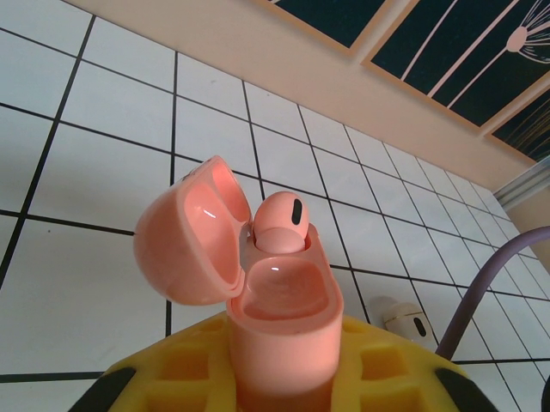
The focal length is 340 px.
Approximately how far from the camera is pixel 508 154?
748 millimetres

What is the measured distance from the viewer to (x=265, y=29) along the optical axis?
0.451 m

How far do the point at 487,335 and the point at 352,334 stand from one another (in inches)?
18.52

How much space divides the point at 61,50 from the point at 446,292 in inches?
20.88

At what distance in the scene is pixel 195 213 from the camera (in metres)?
0.063

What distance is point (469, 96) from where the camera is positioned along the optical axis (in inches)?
23.53

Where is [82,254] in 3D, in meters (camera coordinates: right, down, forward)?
(-0.130, 0.032, 0.230)

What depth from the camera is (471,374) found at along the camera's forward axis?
1.220 feet

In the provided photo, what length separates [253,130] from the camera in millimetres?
437

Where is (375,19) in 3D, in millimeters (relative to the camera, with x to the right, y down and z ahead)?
(140, -259, 463)

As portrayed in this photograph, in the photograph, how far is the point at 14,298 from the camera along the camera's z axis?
0.641ft

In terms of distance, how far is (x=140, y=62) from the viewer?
39.5 centimetres

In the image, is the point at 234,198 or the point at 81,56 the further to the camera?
the point at 81,56

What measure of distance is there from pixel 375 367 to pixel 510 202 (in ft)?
3.156

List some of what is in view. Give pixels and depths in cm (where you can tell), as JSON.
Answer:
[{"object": "salmon-pink charging case", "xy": [279, 296], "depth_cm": 6.8}, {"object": "cream-white earbud", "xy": [408, 319], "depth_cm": 33.6}, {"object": "purple cable", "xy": [490, 275]}]

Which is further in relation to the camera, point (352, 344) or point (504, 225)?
point (504, 225)

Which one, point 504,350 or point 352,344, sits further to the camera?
point 504,350

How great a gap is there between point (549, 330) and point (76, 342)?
2.193ft
